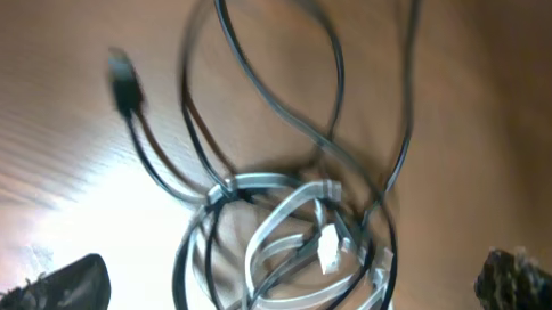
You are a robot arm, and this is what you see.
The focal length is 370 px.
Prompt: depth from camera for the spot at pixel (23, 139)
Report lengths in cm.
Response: 26

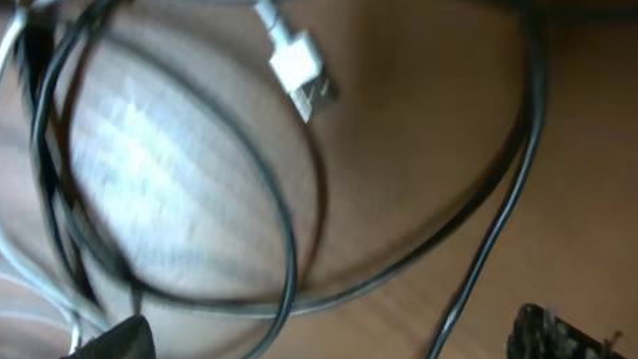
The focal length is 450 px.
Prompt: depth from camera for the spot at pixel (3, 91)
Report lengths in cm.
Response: 17

